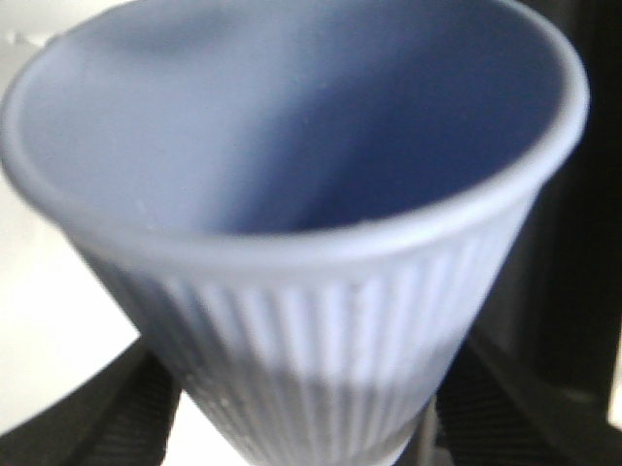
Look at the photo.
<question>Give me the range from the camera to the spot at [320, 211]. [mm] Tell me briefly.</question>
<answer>Looking through the camera, the spot at [320, 211] is about 129 mm away.</answer>
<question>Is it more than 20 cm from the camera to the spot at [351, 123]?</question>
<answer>No</answer>
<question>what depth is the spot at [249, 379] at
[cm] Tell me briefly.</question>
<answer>From the viewpoint of this photo, the spot at [249, 379] is 7.2 cm away.</answer>
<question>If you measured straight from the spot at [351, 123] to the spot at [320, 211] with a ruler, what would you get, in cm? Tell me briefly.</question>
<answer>distance from the spot at [351, 123] to the spot at [320, 211] is roughly 2.5 cm</answer>
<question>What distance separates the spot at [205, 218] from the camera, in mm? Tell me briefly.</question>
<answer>The spot at [205, 218] is at a depth of 114 mm.</answer>
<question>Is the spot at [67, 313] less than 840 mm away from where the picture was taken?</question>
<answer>Yes</answer>
